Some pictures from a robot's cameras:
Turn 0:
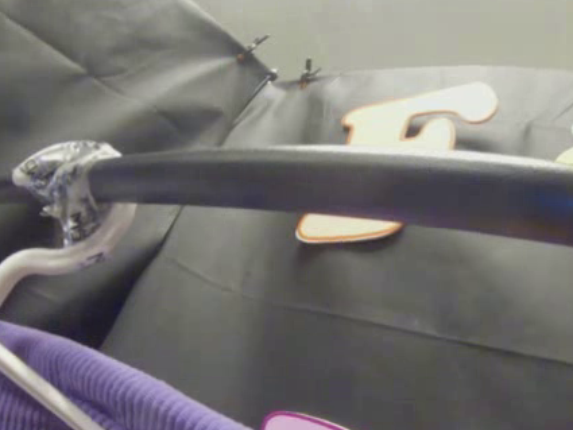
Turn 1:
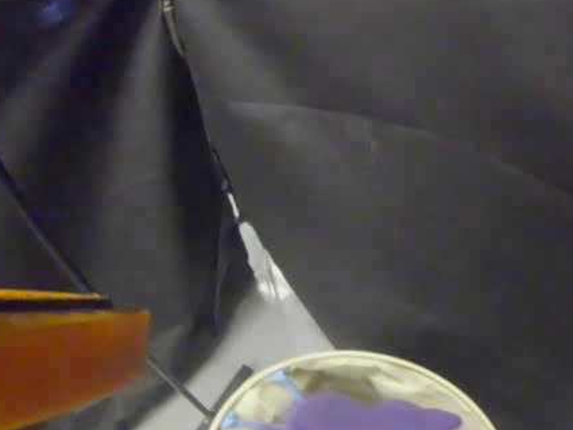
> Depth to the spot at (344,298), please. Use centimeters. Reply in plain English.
From the lens, the spot at (344,298) is about 82.7 centimeters away.
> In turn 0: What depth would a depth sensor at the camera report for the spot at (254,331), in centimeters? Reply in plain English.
The distance from the camera to the spot at (254,331) is 51.0 centimeters.
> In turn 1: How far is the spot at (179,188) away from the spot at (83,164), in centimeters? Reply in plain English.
The direct distance between the spot at (179,188) and the spot at (83,164) works out to 22.0 centimeters.
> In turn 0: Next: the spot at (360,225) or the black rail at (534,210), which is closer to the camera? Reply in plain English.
Measured from the camera, the closer of the spot at (360,225) and the black rail at (534,210) is the black rail at (534,210).
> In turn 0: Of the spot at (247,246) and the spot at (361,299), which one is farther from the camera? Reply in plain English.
Between the spot at (361,299) and the spot at (247,246), the object deeper in the scene is the spot at (247,246).
